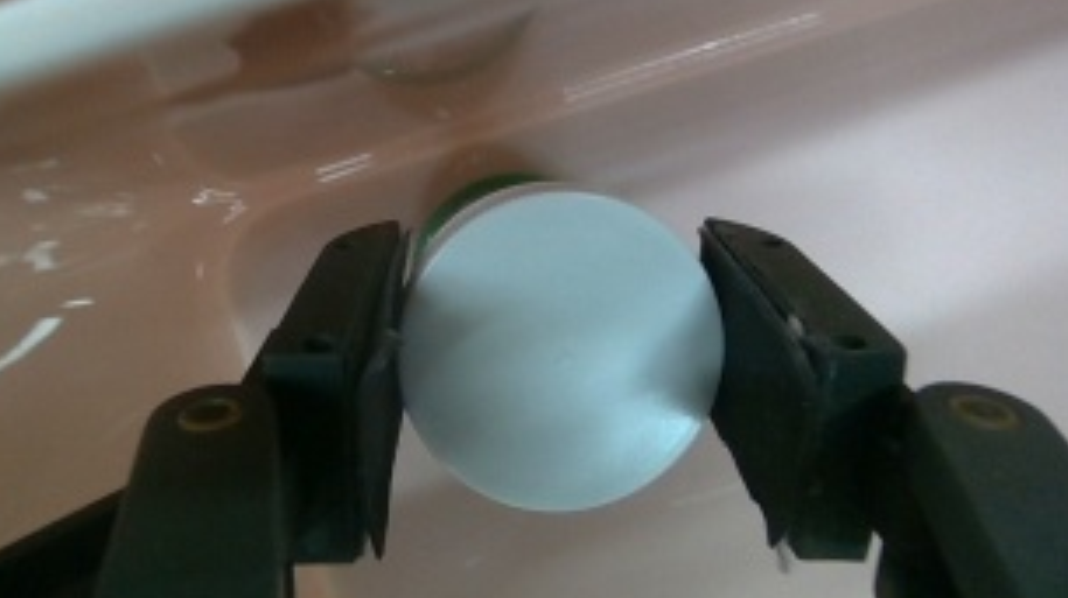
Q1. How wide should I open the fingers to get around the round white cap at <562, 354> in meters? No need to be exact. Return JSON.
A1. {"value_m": 0.04}

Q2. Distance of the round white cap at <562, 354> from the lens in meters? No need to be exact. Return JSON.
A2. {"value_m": 0.09}

